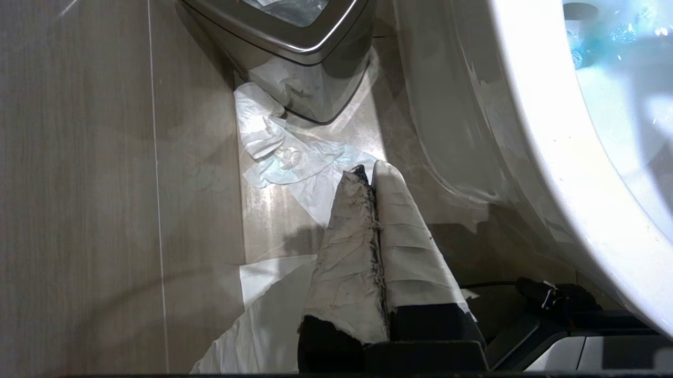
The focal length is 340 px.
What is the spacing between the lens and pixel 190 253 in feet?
1.496

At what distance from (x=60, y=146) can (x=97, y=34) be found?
0.399ft

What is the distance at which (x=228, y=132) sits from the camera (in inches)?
25.17

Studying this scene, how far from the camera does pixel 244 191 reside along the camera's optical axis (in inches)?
26.71

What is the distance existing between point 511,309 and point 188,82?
2.071ft

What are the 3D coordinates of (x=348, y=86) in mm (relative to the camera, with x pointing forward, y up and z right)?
(672, 209, 20)

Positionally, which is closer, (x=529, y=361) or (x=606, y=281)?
(x=606, y=281)

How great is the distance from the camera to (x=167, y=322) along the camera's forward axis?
1.270 ft

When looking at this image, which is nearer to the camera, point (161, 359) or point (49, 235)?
point (49, 235)

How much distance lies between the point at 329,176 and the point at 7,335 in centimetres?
51.8

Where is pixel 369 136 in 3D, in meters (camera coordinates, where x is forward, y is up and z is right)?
(0.707, 0.117, 0.066)

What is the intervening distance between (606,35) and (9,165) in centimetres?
60.9

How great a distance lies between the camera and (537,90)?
0.755 feet

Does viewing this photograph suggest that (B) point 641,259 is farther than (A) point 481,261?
No

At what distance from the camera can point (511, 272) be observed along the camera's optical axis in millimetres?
664

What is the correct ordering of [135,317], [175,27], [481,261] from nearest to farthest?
[135,317] < [175,27] < [481,261]

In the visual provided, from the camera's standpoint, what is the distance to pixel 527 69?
0.231 metres

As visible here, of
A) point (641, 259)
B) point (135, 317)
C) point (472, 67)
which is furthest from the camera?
point (135, 317)

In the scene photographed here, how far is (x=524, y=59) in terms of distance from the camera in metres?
0.231

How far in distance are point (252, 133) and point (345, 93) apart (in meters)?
0.197

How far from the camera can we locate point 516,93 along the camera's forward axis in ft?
0.761

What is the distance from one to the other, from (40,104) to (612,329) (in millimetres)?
626

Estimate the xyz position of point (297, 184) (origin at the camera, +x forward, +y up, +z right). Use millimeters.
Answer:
(679, 17, -80)
